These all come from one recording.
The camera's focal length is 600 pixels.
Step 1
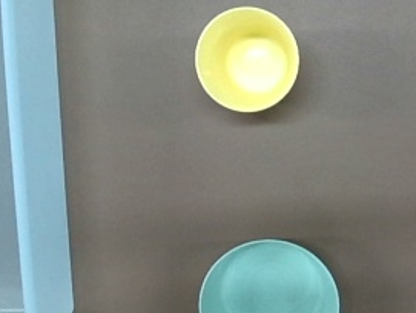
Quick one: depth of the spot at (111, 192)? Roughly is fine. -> Around 56 centimeters
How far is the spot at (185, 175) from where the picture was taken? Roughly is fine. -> Around 55 centimeters
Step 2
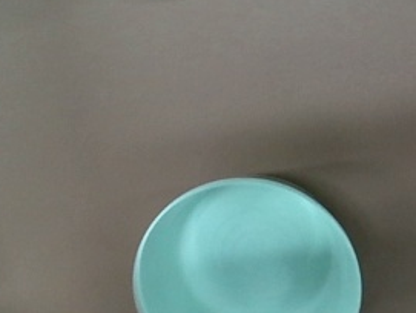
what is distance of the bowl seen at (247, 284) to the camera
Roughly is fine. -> Around 36 centimeters
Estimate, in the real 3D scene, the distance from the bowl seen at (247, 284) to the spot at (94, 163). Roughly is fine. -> Around 12 centimeters
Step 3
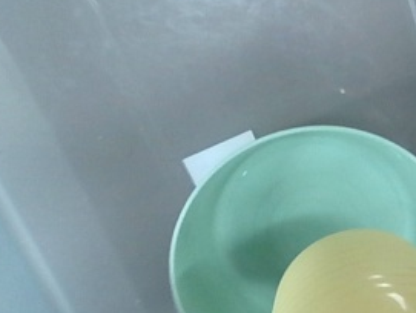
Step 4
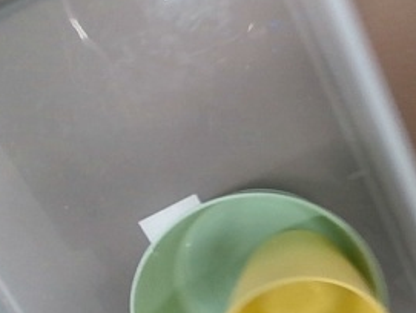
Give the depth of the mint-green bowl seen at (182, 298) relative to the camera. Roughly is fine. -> Around 33 centimeters
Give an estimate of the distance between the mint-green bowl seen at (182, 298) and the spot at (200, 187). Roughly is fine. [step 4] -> Around 6 centimeters
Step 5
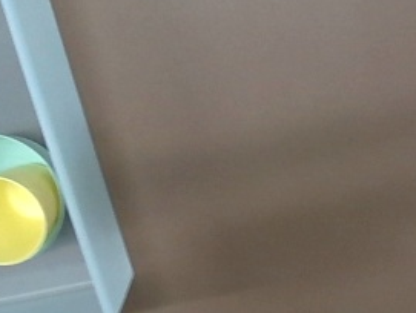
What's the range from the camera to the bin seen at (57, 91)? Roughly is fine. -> Around 52 centimeters
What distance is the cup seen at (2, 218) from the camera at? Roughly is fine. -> Around 53 centimeters
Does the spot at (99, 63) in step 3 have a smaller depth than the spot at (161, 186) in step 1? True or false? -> True
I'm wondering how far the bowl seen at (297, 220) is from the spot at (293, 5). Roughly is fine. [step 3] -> Around 10 centimeters
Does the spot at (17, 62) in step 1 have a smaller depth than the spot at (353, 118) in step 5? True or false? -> True
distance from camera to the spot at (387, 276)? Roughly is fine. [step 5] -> Around 57 centimeters
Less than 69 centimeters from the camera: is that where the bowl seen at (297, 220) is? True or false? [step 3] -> True
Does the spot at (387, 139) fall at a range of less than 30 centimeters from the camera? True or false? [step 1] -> False
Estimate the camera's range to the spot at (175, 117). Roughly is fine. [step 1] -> Around 54 centimeters
